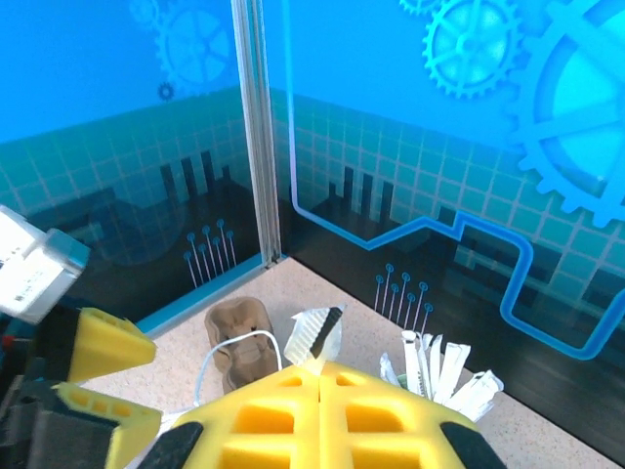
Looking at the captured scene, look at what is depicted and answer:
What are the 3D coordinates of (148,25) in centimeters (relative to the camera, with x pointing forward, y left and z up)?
(58.7, 25.6, 33.0)

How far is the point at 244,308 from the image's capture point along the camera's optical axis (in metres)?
0.68

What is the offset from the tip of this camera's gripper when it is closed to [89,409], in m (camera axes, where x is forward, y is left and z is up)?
(0.103, 0.117, -0.054)

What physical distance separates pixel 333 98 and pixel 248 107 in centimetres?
20.1

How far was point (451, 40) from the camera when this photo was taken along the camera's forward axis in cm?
48.1

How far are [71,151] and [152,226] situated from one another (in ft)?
0.65

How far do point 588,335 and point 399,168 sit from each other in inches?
13.89

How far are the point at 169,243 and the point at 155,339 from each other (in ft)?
0.64

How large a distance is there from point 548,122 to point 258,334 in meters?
0.51

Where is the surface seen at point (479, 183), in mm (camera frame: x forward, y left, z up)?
(533, -232, 77)

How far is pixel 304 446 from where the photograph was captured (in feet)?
0.19

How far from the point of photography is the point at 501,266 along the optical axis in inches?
22.04

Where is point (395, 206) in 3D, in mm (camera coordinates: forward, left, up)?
(655, -140, 54)

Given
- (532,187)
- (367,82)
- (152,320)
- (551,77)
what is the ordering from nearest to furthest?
(551,77) → (532,187) → (367,82) → (152,320)

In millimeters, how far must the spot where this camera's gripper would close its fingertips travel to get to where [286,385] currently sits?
18

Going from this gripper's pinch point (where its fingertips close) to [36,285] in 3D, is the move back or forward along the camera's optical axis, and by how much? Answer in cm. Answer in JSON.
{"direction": "forward", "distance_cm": 10.4}

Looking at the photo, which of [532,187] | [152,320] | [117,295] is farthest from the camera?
[152,320]

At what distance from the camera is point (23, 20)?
483 mm

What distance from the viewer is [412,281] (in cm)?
69.8

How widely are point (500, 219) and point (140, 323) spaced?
2.326 feet

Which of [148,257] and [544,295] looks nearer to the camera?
[544,295]

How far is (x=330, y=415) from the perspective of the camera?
6.5cm

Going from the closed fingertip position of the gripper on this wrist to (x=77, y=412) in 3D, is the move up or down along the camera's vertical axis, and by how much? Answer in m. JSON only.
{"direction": "down", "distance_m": 0.052}

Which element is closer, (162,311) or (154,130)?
(154,130)

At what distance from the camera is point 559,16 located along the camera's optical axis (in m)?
0.40

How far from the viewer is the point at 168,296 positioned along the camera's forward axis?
83.0 centimetres
